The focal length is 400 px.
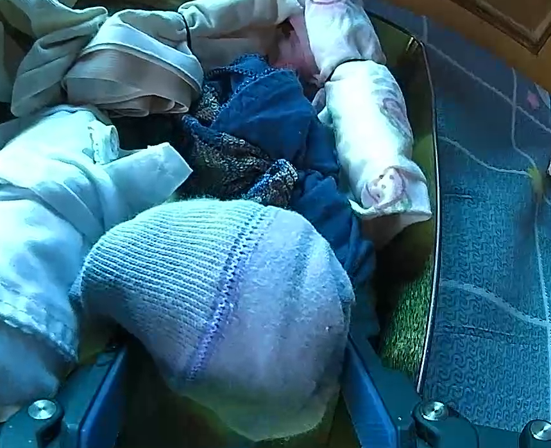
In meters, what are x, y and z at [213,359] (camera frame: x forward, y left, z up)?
(0.086, 0.014, -0.031)

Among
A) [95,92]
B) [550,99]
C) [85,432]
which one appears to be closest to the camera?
[85,432]

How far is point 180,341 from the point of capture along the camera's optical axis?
0.086 metres

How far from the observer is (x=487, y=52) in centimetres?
33.4

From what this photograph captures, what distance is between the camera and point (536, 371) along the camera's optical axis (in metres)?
0.179

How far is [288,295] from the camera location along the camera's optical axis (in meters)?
0.091

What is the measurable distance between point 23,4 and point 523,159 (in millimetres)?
334

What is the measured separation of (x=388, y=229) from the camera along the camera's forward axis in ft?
0.457

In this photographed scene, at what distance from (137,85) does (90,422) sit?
0.113 m

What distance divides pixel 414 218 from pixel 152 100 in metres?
0.105

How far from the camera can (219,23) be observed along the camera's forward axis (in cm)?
16.6

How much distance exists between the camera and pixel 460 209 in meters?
0.217

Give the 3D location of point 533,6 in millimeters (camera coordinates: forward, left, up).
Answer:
(284, -259, 207)

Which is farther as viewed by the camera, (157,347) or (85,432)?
(157,347)

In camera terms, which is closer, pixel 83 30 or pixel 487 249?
pixel 83 30

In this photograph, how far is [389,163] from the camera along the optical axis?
0.138 m

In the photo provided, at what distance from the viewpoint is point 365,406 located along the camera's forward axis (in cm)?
8.6

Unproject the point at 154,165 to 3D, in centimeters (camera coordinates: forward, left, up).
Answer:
(11.7, 3.7, 1.8)

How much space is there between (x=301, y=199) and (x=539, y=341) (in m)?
0.177

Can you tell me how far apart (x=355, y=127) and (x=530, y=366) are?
16.6 cm

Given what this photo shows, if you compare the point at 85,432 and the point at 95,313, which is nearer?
the point at 85,432

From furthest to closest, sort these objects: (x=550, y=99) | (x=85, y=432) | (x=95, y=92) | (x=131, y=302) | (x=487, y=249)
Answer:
(x=550, y=99) > (x=487, y=249) > (x=95, y=92) > (x=131, y=302) > (x=85, y=432)

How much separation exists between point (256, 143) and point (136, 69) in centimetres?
5.3
